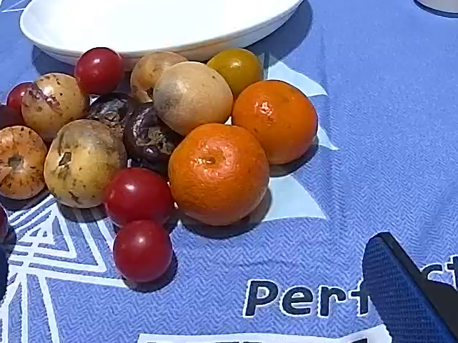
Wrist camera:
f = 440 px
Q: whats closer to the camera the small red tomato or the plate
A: small red tomato
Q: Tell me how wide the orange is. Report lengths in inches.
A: 1.8
